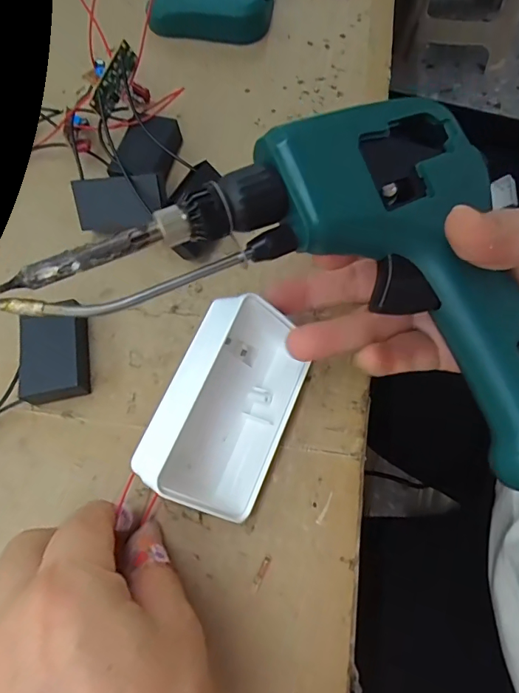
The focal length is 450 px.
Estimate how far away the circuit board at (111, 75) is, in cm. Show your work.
Edge pixels: (132, 50), (97, 113)
True size ≈ 4.2 cm
Size in the image = sqrt((132 - 97)^2 + (113 - 50)^2) = 72 px
Depth = focal length * true size / size in the image = 450 * 4.2 / 72 = 26.2 cm
